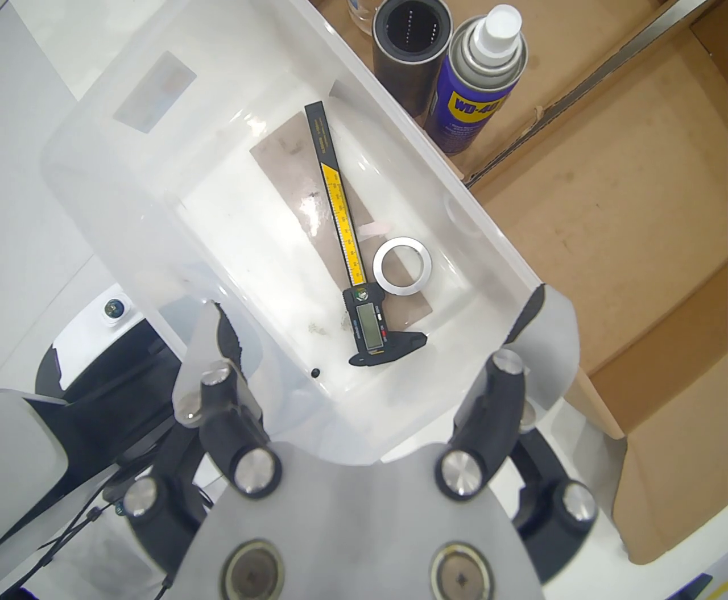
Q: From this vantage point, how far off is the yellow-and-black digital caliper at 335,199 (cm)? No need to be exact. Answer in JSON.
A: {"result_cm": 24}
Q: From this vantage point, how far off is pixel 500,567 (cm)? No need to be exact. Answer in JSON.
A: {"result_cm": 4}
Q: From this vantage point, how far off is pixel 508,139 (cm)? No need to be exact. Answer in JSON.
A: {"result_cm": 23}
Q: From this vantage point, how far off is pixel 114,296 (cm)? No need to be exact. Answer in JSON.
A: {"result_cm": 65}
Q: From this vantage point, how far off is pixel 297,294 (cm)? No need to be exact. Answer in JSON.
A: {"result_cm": 25}
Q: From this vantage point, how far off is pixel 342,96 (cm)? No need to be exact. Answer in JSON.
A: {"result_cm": 21}
